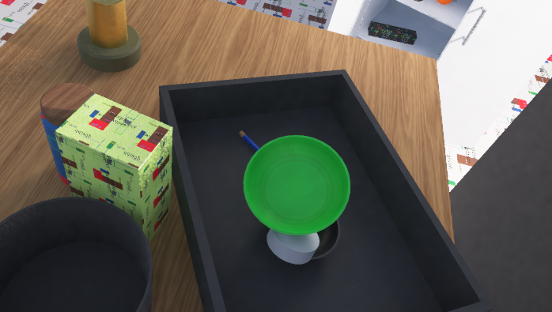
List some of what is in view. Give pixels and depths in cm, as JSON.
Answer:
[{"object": "bowl", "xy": [296, 185], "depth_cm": 57.1}, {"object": "box", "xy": [119, 159], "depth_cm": 41.3}, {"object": "cylinder", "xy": [293, 246], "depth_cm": 51.8}]

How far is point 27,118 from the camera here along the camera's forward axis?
627 millimetres

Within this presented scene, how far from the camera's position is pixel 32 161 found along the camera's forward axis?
0.585 m

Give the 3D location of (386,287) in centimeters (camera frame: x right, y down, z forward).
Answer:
(14.0, 16.8, 57.1)

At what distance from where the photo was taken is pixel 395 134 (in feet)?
2.479

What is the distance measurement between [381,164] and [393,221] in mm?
83

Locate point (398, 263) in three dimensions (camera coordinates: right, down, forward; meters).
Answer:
(0.163, 0.143, 0.597)

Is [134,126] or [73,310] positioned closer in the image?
[134,126]

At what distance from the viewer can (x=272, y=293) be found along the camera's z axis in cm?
53.6

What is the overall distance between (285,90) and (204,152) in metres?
0.162

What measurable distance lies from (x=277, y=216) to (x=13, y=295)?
308 mm

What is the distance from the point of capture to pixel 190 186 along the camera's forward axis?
522mm

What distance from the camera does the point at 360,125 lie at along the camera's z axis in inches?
26.84

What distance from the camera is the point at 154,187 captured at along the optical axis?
47.6cm

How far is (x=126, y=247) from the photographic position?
1.693 ft

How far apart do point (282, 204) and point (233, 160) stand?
0.126 m

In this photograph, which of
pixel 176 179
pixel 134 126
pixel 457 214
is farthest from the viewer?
pixel 457 214

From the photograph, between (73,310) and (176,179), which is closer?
(73,310)
